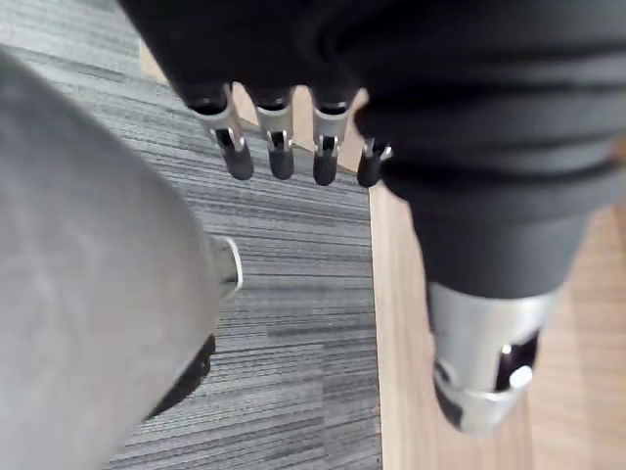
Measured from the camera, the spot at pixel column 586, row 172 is 0.039 m away.
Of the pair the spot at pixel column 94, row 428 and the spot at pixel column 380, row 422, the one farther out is the spot at pixel column 380, row 422.
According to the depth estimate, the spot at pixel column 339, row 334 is 0.514 m from the camera.
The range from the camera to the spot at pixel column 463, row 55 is 0.038 m.
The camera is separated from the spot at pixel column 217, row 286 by 0.076 m.
